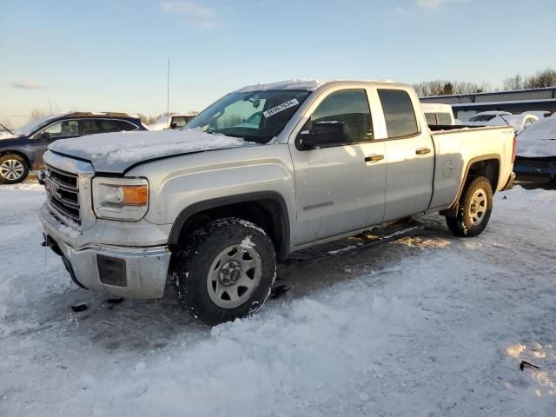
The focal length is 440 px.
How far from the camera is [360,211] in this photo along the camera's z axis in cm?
420

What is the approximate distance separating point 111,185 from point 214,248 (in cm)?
82

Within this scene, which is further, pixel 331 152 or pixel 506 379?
pixel 331 152

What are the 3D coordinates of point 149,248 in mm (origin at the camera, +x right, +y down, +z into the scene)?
(-852, 268, 2947)

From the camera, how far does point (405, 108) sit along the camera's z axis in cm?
476

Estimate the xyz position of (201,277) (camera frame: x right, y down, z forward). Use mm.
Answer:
(-548, 492, 3160)

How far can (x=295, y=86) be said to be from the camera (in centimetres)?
423

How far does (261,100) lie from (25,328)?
2.81 m

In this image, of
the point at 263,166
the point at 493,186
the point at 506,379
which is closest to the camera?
the point at 506,379

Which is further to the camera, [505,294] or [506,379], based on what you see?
[505,294]

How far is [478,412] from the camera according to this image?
2469 mm

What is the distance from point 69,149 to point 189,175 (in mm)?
1061

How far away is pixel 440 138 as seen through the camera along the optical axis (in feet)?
16.4

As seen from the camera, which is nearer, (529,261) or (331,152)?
(331,152)

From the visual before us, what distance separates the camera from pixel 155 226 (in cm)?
295

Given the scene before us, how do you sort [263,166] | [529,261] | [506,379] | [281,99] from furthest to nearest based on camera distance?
1. [529,261]
2. [281,99]
3. [263,166]
4. [506,379]

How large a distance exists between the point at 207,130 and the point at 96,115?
8434 mm

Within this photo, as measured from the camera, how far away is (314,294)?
13.1 feet

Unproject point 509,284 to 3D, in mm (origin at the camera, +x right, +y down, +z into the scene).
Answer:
(2217, 728, 4246)

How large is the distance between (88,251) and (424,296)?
2804 millimetres

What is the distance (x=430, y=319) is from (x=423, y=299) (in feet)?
1.24

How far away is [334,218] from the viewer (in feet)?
13.1

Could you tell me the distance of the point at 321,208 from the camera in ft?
12.7
